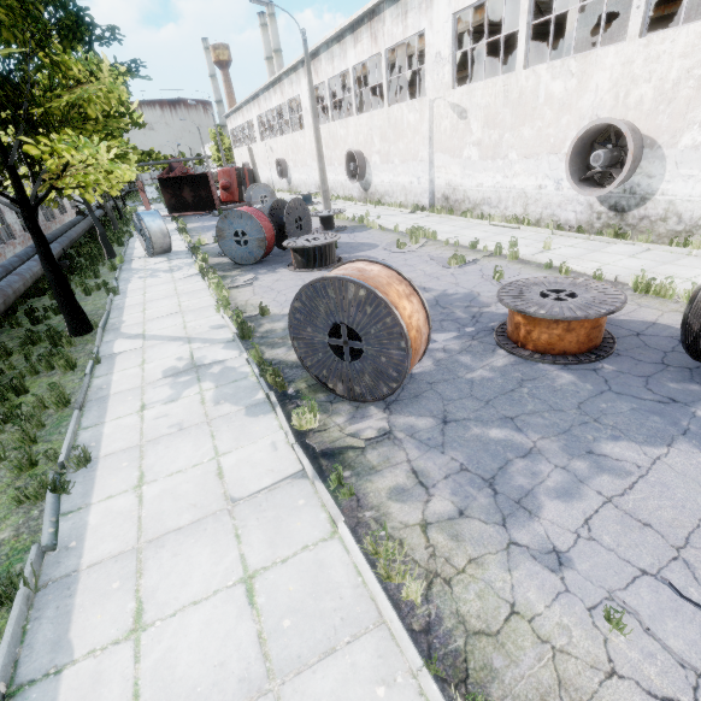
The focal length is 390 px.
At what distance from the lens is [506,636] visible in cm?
306

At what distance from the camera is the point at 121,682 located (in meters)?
3.10

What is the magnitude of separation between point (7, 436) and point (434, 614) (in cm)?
729

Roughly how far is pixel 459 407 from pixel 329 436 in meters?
2.01

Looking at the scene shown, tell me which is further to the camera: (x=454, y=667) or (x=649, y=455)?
(x=649, y=455)

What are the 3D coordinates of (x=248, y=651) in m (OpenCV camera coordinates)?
(-0.86, 2.54, 3.19)

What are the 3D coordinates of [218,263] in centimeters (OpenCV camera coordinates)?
(-550, -363, 1625)

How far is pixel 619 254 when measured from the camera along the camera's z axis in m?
11.3

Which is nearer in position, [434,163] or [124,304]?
[124,304]

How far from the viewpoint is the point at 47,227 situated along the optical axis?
2909cm

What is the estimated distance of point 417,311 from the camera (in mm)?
5589

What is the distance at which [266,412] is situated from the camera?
6.26 m

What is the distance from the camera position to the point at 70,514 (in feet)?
15.7

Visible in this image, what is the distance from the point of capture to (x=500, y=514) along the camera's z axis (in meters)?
4.07

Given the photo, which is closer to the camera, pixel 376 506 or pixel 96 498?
pixel 376 506

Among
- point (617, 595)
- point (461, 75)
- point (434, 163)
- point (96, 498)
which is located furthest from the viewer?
point (461, 75)

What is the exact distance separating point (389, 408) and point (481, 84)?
53.7 feet

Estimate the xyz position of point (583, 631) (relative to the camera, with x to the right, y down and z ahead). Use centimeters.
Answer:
(188, 227, 303)

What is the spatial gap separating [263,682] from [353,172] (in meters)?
29.0

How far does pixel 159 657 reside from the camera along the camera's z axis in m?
3.23

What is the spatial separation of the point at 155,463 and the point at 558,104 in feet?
53.5

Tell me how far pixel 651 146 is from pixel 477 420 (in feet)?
37.7

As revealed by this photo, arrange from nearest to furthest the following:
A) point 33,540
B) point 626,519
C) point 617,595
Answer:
point 617,595, point 626,519, point 33,540
